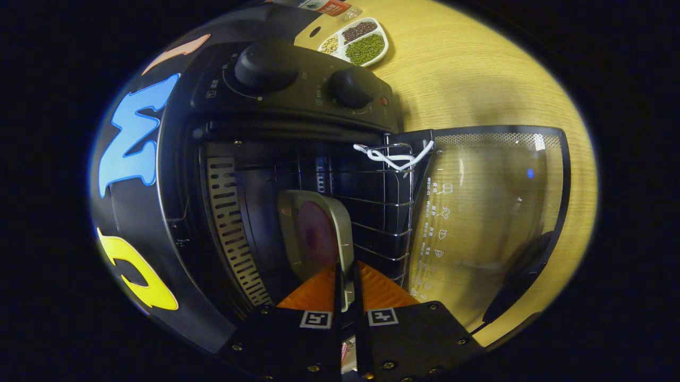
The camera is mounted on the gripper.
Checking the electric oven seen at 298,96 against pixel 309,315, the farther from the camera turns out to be the electric oven seen at 298,96.
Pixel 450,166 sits 129mm from the camera.
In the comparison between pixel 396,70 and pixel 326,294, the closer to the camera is pixel 326,294.
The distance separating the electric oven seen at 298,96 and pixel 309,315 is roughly 127mm.
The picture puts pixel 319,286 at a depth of 96mm.
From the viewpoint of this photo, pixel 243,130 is 72mm away.
